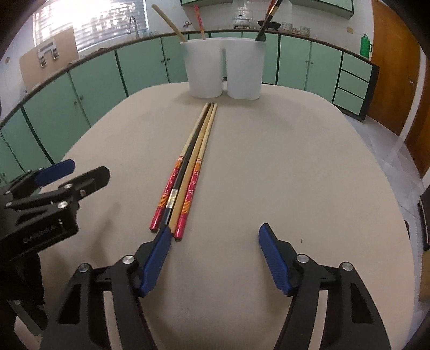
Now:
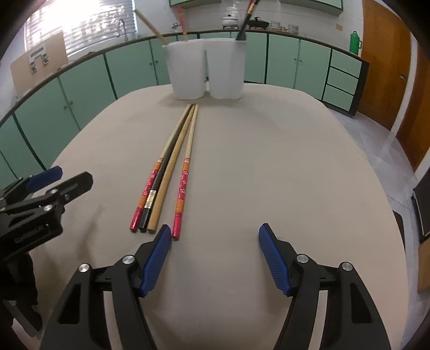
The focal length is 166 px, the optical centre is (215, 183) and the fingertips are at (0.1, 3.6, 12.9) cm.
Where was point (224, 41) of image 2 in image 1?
[243, 41]
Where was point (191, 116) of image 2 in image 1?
[210, 115]
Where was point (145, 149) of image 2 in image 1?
[164, 146]
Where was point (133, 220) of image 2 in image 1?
[153, 220]
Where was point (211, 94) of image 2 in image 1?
[228, 94]
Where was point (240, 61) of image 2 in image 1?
[259, 62]
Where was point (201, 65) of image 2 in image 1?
[219, 64]
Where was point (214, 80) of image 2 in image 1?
[232, 79]
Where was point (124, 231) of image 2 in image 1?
[141, 231]
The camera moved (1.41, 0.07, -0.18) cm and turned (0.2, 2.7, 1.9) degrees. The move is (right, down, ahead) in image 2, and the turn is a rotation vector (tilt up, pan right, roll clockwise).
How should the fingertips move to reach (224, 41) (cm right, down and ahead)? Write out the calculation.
In image 1: (243, 41)
Lens distortion: too large to triangulate
Depth by eye: about 18.9 cm
Right of the camera: about 1.4 cm
Down from the camera: about -22.4 cm
Offset = (right, down, depth) - fingertips = (1.4, -22.4, 18.9) - (0.1, 3.6, 12.9) = (1.3, -26.0, 6.0) cm
Between the fingers? no
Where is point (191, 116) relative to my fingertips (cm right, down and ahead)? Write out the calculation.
In image 1: (210, 115)
Lens distortion: small
Without the rotation = (210, 115) rotated by (-0.2, -2.7, -1.9) degrees = (200, 116)
Shift in x = 200 - 191 = 9 px, too small to triangulate
Depth by eye: about 23.8 cm
Right of the camera: about -3.6 cm
Down from the camera: about -10.3 cm
Offset = (right, down, depth) - fingertips = (-3.6, -10.3, 23.8) - (0.1, 3.6, 12.9) = (-3.7, -13.9, 10.9) cm
Between the fingers? no
